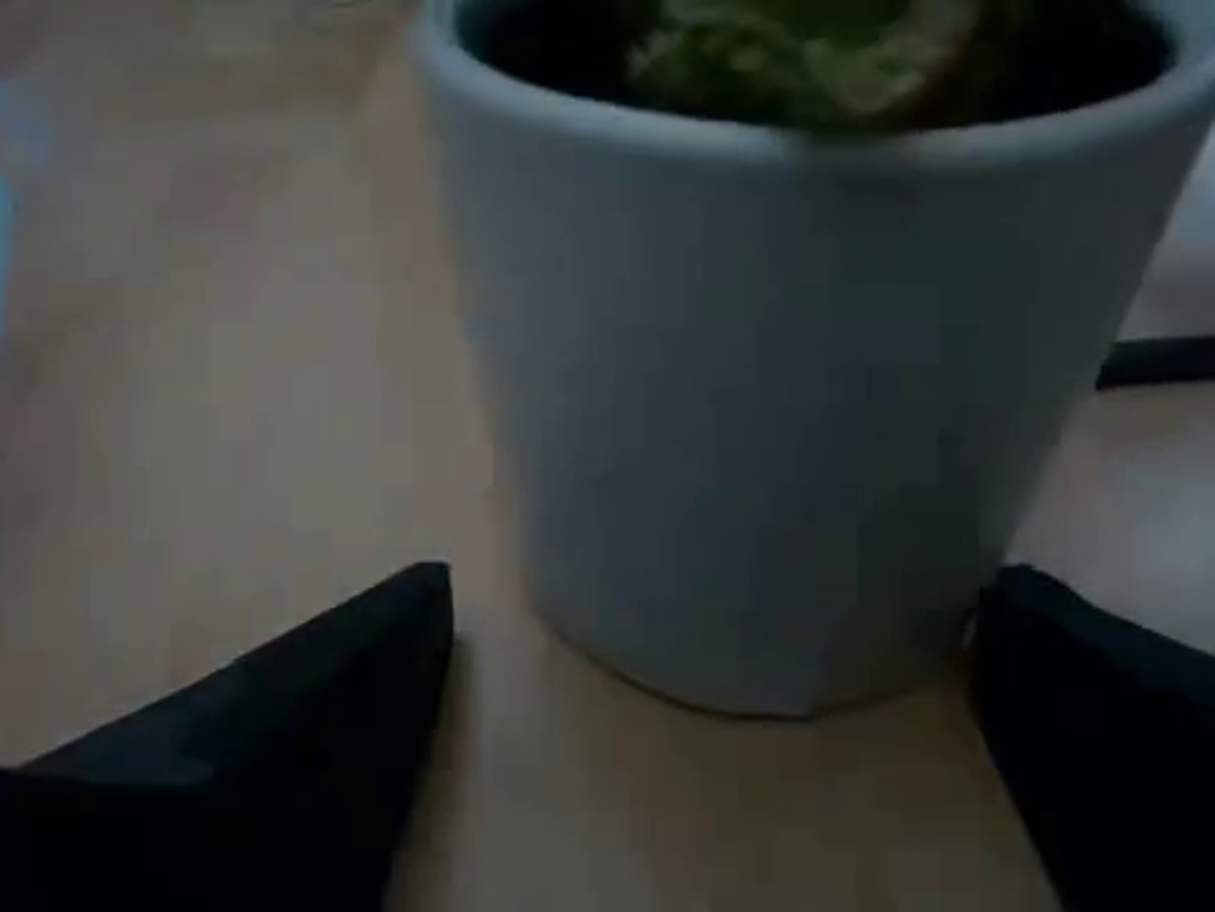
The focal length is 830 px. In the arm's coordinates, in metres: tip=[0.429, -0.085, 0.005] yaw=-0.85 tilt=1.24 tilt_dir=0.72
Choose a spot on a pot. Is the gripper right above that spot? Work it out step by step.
Pot: at (821, 381)
Spot straight below the gripper: (700, 626)
Error right in the image ≈ 0.006 m
Error up in the image ≈ -0.019 m (measured in the arm's xy plane; from this camera angle, the point appears above the landing spot)
Image right, in the arm's axes = (cos(yaw), sin(yaw)) = (cos(-0.85), sin(-0.85)) = (0.660, -0.751)
Image up, in the arm's axes = (-sin(yaw), cos(yaw)) = (0.751, 0.660)
Move = error right × image right + error up × image up = 0.006 × (0.660, -0.751) + (-0.019) × (0.751, 0.660) = (-0.010, -0.017) m
New position = tip + move = (0.429, -0.085) + (-0.010, -0.017) = (0.419, -0.102) m
Distance to move = √((-0.010)² + (-0.017)²) = 0.01972 m
Lined up (within 0.02 m)? 0.01972 < 0.02, so yes
